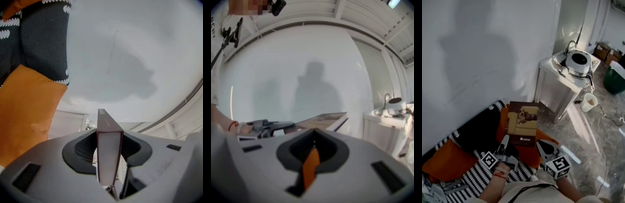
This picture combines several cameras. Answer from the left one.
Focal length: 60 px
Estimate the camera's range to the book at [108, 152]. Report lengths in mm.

Maybe 77 mm.

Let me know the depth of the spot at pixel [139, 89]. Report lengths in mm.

509 mm.

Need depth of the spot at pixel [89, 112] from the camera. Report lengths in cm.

The depth is 86.7 cm.

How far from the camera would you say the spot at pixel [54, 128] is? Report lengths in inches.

It's 27.8 in away.

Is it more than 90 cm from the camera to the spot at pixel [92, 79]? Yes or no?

No

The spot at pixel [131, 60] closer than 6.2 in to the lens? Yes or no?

No

